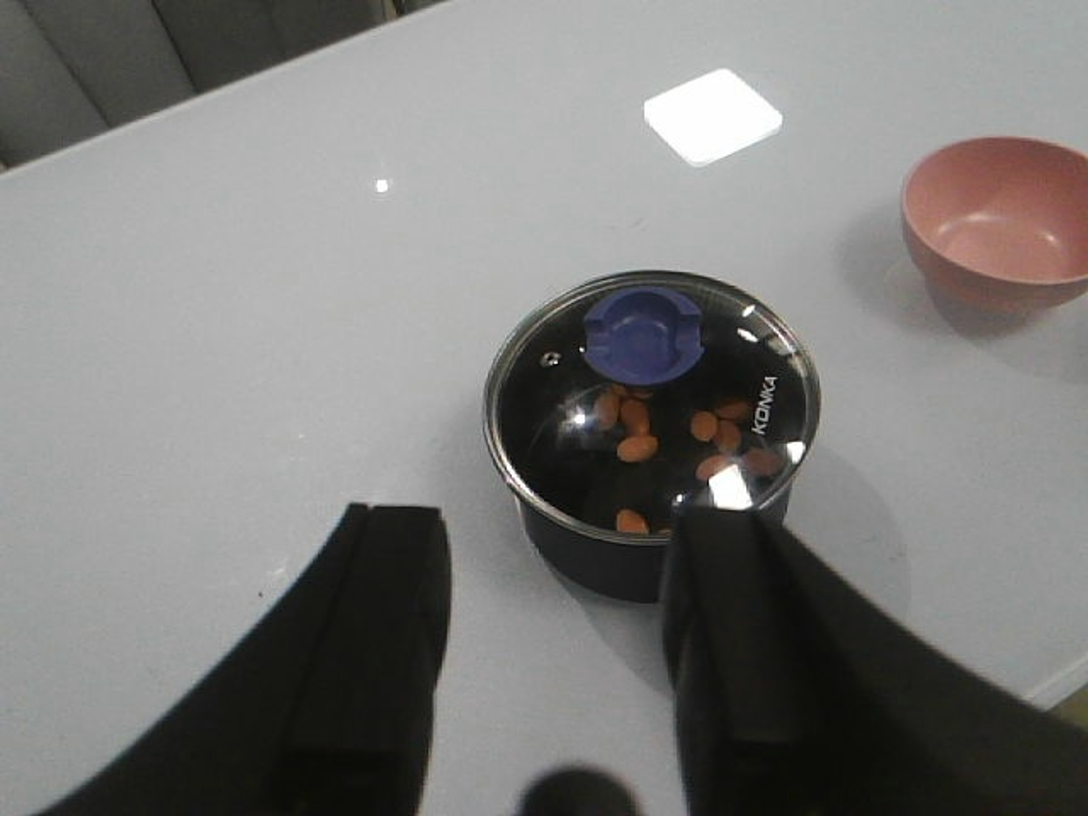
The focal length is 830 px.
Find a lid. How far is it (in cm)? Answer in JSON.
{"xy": [648, 356], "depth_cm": 39.8}
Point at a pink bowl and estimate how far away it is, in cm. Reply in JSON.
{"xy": [995, 208], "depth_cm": 57.5}
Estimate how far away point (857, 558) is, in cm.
45.7
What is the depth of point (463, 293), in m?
0.62
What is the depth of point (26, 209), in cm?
74.4
